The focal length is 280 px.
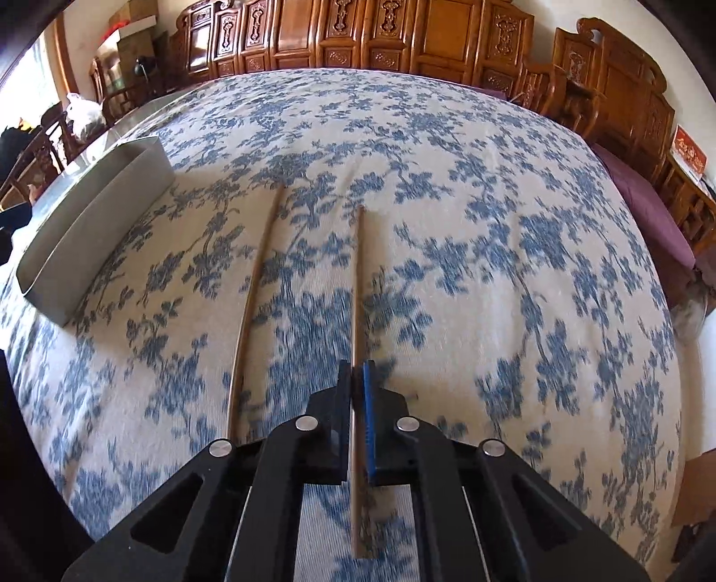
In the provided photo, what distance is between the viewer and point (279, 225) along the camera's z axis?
0.605 ft

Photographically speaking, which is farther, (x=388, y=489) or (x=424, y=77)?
(x=424, y=77)

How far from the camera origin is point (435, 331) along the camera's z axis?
0.143m

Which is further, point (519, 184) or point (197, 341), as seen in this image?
point (519, 184)

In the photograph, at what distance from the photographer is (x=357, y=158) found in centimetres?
23.1

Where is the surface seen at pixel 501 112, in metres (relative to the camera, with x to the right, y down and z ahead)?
(0.258, -0.339, 0.354)

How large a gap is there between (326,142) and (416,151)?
3.64 inches

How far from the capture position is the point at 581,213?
0.210m

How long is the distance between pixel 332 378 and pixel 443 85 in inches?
23.36

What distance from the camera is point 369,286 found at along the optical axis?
0.158 metres

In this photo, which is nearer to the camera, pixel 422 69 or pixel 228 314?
pixel 228 314

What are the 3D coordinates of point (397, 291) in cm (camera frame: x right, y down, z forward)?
(2.3, -0.6, 15.6)

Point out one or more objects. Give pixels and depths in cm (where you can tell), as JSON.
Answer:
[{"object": "tablecloth", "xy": [514, 278], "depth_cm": 16.1}, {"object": "metal tray", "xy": [98, 223]}]

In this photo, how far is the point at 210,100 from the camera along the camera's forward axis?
405 mm

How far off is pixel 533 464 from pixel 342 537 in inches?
3.97

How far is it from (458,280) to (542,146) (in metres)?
0.333

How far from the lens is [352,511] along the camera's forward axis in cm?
9.7

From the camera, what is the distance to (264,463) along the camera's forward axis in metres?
0.062
